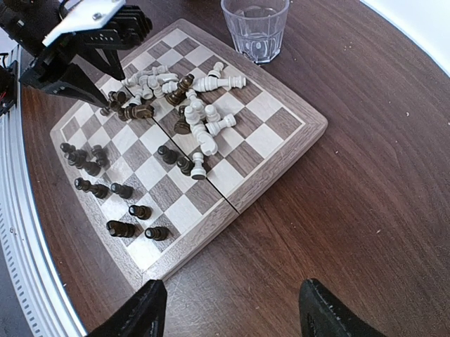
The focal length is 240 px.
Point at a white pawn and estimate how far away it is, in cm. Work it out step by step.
Pixel: (199, 172)
Edge pixels: (198, 152), (198, 179)
Span in the image = 179 − 152 = 27 px
Actual span ≈ 2.8 cm
Distance = focal length × actual span ÷ span in the image = 240 × 2.8 ÷ 27 = 24.9 cm
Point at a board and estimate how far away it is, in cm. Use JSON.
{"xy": [278, 126], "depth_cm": 25.7}
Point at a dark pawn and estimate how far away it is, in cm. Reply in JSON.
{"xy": [124, 191], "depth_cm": 24.3}
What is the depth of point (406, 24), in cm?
31.3
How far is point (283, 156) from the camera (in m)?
0.25
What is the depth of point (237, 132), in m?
0.26
